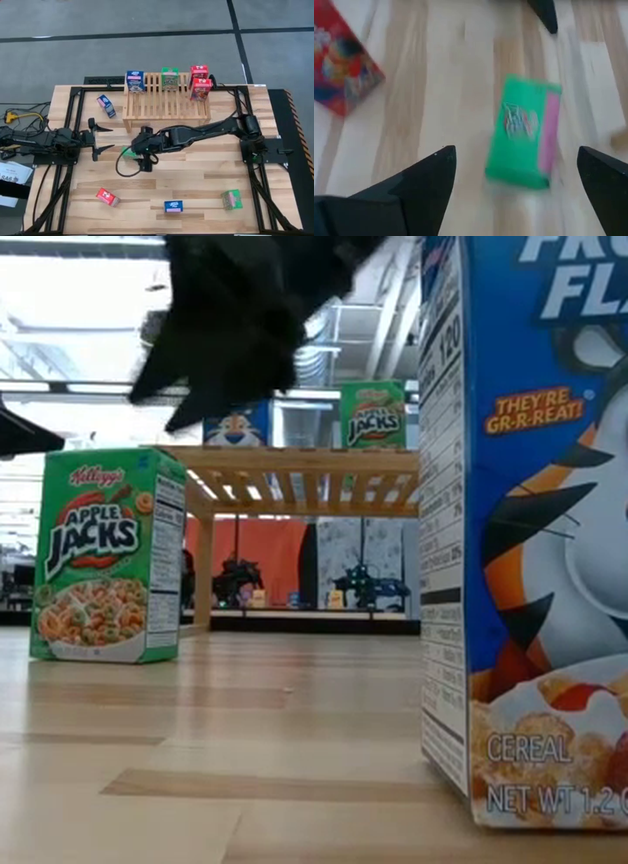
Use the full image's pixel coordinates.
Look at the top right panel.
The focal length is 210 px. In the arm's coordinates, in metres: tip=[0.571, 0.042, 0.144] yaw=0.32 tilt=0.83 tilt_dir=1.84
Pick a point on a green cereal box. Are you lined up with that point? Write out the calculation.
Green cereal box: at (523, 131)
Where the gripper would land if lowered vertically: (511, 169)
Offset right in the image ≈ 0.010 m
Offset up in the image ≈ 0.026 m
Image right, in the arm's axes = (cos(yaw), sin(yaw)) = (cos(0.32), sin(0.32)) = (0.949, 0.315)
Image up, in the arm's axes = (-sin(yaw), cos(yaw)) = (-0.315, 0.949)
Move = offset right × image right + offset up × image up = 0.010 × (0.949, 0.315) + 0.026 × (-0.315, 0.949) = (0.001, 0.028) m
Goal = tip + move = (0.571, 0.042) + (0.001, 0.028) = (0.572, 0.070) m
Length of the move = √(0.001² + 0.028²) = 0.028 m
Lined up (within 0.02 m)? 0.028 ≥ 0.02, so no
